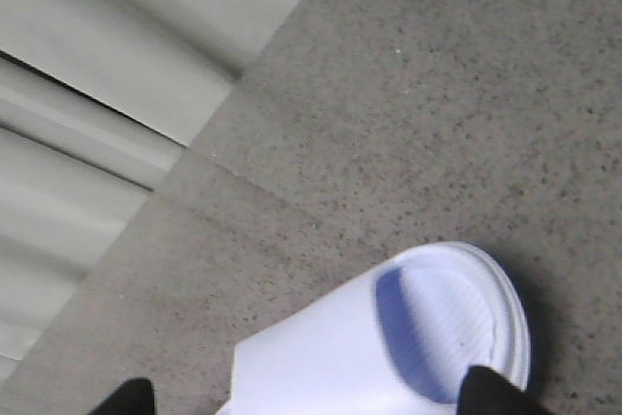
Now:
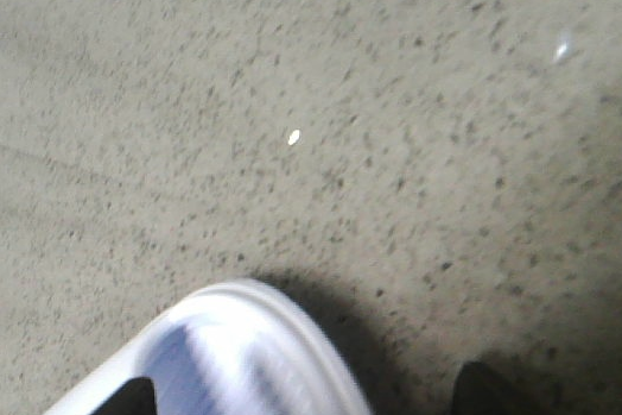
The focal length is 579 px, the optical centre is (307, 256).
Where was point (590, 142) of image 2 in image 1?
out of view
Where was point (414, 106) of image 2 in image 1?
[580, 148]
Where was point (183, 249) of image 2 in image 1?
[397, 233]
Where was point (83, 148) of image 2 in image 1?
[331, 168]
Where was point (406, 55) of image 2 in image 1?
[580, 117]
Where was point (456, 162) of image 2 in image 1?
[602, 181]
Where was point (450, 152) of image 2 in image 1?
[600, 176]
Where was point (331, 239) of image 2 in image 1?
[508, 226]
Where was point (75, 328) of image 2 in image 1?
[304, 285]
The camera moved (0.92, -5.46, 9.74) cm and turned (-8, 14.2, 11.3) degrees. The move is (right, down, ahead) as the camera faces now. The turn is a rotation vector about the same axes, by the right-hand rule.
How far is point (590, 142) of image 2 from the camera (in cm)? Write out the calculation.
Same point in image 1: out of view, so can't triangulate
Depth ~ 12.2 cm
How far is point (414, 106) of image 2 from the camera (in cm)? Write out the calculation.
Same point in image 1: (580, 148)
Lens distortion: small
Without the rotation = (580, 148) rotated by (8, -14.2, -11.3) degrees = (396, 37)
Parallax in y = 37 - 106 = -69 px
Pixels from centre = 37 - 256 = -219 px
Depth = (focal length * move down - pixels from centre * move ahead) / parallax = (579 * (-5.46) - (-219) * 9.74) / (-69) = (-3161.34 - (-2133.06)) / (-69) = -1028.28 / (-69) = 14.9 cm
